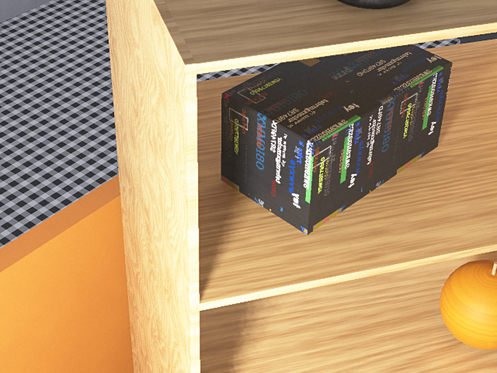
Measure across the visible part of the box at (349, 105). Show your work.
Physical size ≈ 15.1 cm
Opposite edges: (232, 186), (429, 52)
Size in pixels = √((429 − 232)² + (186 − 52)²) = 238 px
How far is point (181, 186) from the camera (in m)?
0.486
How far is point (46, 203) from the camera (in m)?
2.166
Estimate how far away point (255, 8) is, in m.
0.473
